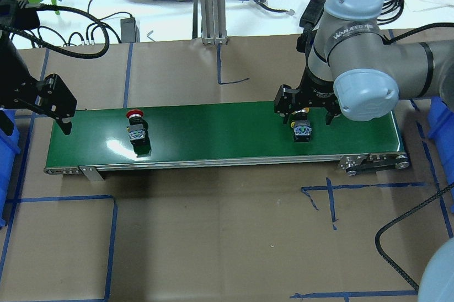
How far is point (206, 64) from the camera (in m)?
1.043
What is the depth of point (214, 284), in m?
0.797
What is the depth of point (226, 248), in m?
0.830
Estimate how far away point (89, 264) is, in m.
0.833
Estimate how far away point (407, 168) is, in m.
0.878
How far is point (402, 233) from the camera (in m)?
0.825
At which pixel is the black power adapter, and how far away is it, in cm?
(130, 32), 120.9 cm
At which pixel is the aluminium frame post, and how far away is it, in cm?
(213, 16), 98.7 cm
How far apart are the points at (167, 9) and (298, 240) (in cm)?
88.1
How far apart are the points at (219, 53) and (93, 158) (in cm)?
45.7
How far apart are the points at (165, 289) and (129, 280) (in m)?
0.079
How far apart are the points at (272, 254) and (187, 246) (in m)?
0.183
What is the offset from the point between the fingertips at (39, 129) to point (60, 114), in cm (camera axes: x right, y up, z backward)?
5.3, 1.2, 5.0
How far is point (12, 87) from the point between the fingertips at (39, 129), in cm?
12.4
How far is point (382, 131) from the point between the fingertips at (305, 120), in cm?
17.4
